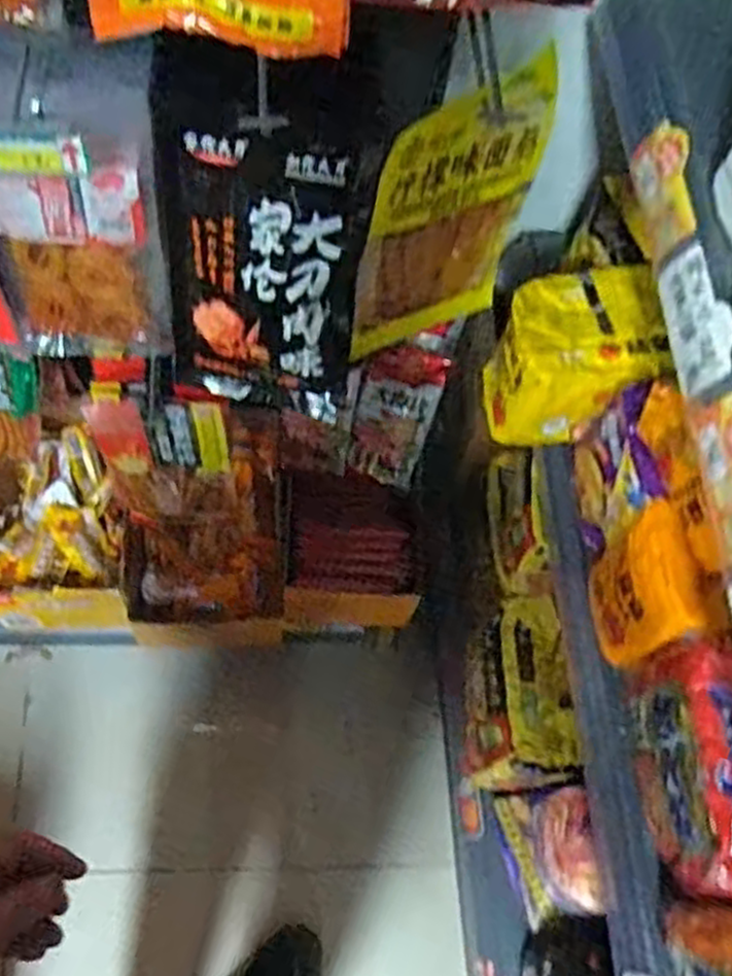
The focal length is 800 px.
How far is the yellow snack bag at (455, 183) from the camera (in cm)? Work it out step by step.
Edges: (551, 43), (351, 361)
Actual span ~ 32.7 cm
Apparent span = sqrt((551 - 351)**2 + (361 - 43)**2) = 376 px
Distance from the camera = focal length * actual span / apparent span = 800 * 32.7 / 376 = 69.6 cm
